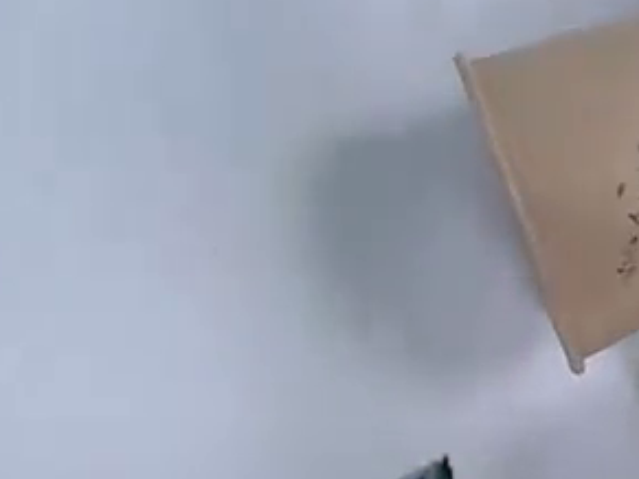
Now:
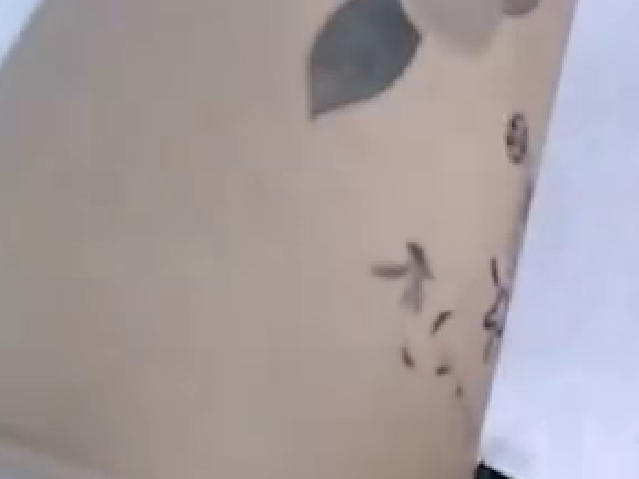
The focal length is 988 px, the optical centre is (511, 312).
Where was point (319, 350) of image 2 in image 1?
out of view
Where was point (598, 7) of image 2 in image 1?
out of view
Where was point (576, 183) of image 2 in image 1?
out of view
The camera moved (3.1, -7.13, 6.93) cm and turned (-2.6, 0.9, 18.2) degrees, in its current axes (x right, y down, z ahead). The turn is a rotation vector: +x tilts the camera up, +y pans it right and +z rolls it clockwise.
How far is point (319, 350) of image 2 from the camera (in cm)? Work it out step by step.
In image 1: out of view, so can't triangulate
Depth ≈ 12.3 cm
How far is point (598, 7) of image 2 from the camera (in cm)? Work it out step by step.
In image 1: out of view, so can't triangulate
Depth ≈ 16.9 cm
